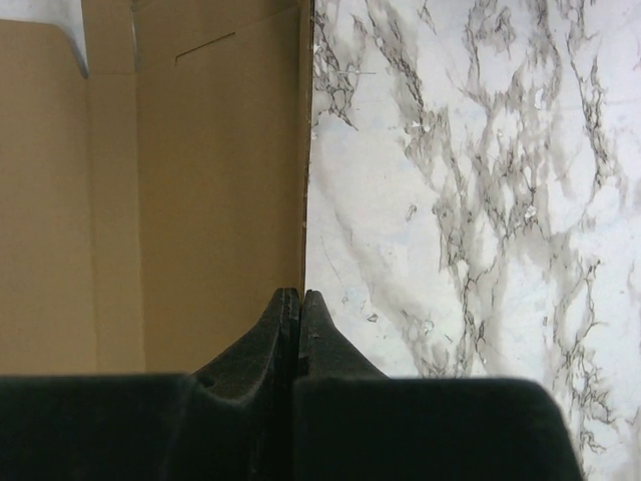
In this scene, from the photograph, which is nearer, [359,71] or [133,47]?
[133,47]

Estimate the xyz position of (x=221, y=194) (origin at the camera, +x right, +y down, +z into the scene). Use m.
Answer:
(-0.041, -0.019, 0.181)

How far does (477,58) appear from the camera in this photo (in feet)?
1.030

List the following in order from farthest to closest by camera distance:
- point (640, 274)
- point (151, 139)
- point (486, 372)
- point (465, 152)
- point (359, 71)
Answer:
point (640, 274) > point (486, 372) > point (465, 152) > point (359, 71) > point (151, 139)

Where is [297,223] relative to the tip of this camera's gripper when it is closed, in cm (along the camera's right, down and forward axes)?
(-0.2, -2.5, 0.1)

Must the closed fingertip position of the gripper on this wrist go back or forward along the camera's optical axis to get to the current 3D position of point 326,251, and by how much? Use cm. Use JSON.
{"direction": "forward", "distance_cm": 14.6}

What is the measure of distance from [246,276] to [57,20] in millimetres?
193

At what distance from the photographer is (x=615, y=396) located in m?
0.382

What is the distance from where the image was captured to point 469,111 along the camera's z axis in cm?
31.6

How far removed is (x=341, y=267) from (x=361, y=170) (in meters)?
0.067

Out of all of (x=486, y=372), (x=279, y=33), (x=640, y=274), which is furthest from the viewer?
(x=640, y=274)

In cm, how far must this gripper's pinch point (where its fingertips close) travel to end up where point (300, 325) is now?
4.1

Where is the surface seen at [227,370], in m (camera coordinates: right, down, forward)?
(-0.017, 0.024, 0.079)

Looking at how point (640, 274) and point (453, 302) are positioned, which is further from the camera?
point (640, 274)

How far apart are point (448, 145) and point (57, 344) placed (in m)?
0.284

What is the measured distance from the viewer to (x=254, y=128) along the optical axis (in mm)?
162

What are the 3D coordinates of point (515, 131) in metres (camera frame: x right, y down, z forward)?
(0.147, -0.082, 0.328)

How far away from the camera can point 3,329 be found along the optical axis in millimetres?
243

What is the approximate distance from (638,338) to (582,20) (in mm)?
274

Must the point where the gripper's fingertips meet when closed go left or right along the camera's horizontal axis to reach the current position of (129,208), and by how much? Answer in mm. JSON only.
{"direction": "left", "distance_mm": 104}

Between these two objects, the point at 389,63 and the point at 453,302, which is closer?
the point at 389,63

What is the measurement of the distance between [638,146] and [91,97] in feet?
1.361

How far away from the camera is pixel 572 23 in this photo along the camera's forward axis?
334 millimetres

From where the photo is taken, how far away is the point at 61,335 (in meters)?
0.251

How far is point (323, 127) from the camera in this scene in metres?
0.287

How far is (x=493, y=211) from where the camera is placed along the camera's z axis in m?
0.329

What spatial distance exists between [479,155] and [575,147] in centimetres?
9.0
